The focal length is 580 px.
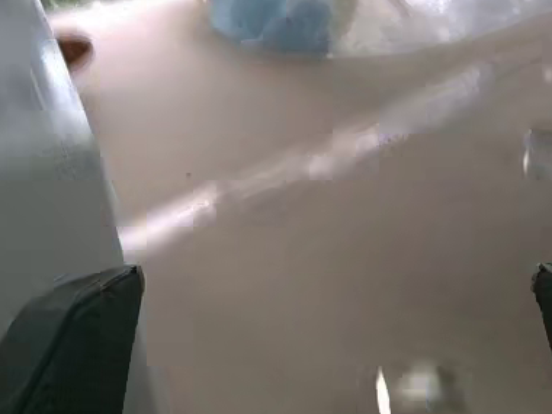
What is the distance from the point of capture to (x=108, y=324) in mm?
80

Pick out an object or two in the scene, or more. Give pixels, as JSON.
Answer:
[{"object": "coin", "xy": [419, 410]}]

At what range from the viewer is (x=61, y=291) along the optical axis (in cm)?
8.1

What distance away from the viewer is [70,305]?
74 mm

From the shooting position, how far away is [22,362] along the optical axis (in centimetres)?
6.3
